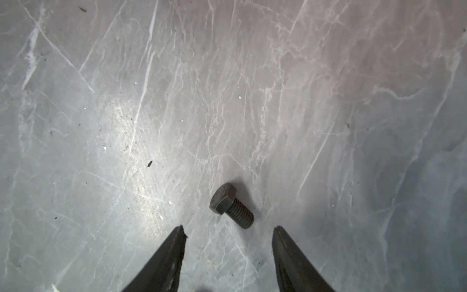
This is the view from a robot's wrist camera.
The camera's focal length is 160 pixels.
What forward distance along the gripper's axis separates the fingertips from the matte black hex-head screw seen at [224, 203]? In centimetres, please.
Something like 2.4 cm.

